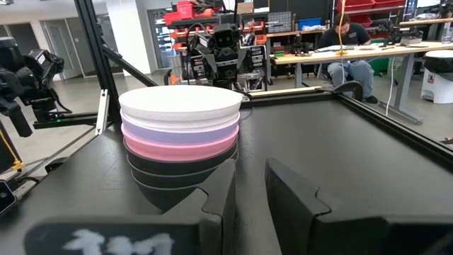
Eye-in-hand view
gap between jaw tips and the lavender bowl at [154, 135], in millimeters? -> 153 mm.
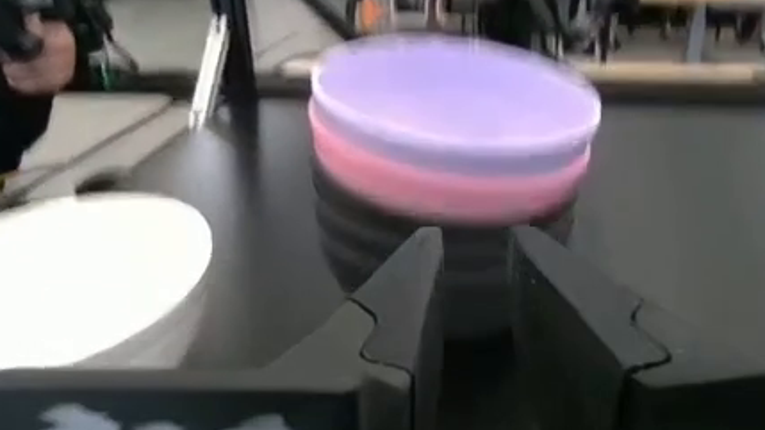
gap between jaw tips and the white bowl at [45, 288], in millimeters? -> 291 mm.
